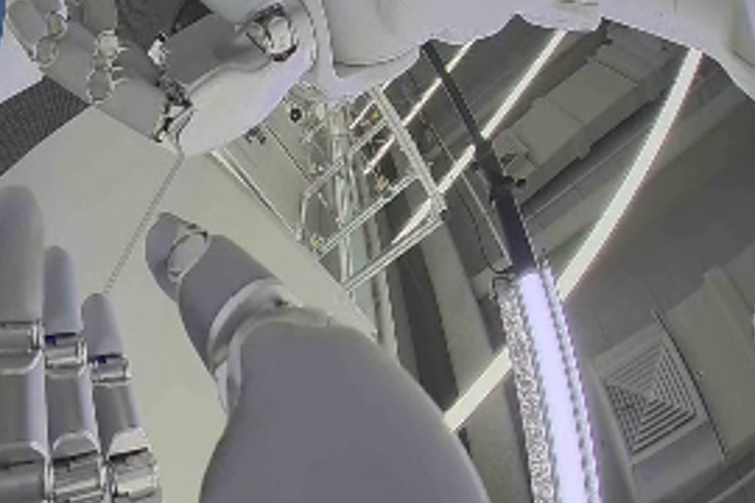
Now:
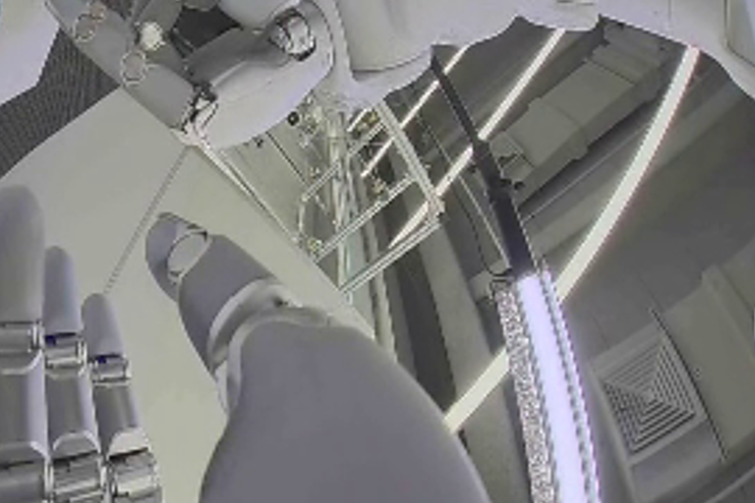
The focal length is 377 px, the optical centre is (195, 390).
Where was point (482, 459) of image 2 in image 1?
[483, 458]
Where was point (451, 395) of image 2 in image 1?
[452, 394]
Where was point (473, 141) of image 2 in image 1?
[476, 139]
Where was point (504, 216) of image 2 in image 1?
[506, 214]
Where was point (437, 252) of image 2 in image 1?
[439, 250]
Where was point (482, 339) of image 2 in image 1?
[484, 337]
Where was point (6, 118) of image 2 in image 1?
[11, 113]
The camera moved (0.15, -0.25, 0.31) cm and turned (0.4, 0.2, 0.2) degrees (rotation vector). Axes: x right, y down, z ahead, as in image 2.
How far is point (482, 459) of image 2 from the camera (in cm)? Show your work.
Same point in image 1: (483, 458)
Lens distortion: too large to triangulate
Depth ≈ 156.4 cm
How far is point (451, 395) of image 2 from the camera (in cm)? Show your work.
Same point in image 1: (452, 394)
Lens distortion: too large to triangulate
Depth ≈ 180.5 cm
